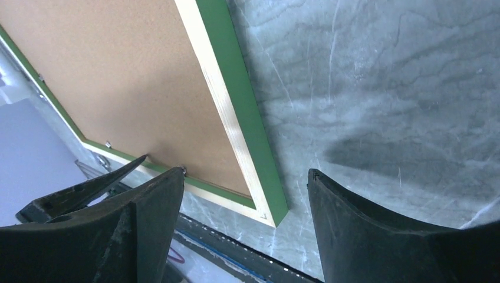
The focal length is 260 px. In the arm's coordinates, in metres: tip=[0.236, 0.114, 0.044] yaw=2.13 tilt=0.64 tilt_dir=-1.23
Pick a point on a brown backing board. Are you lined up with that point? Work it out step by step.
Brown backing board: at (108, 49)
Spot straight below the gripper: (278, 138)
Gap right in the image ≈ -0.166 m
Gap up in the image ≈ 0.026 m
Image right, in the arm's axes = (cos(yaw), sin(yaw)) = (cos(2.13), sin(2.13)) = (-0.531, 0.848)
Image up, in the arm's axes = (-sin(yaw), cos(yaw)) = (-0.848, -0.531)
Move = gap right * image right + gap up * image up = -0.166 * (-0.531, 0.848) + 0.026 * (-0.848, -0.531) = (0.066, -0.155) m
Goal = tip + move = (0.236, 0.114) + (0.066, -0.155) = (0.302, -0.041) m
Distance to move = sqrt(0.066^2 + (-0.155)^2) = 0.168 m
Lined up (within 0.02 m)? 0.168 >= 0.02, so no
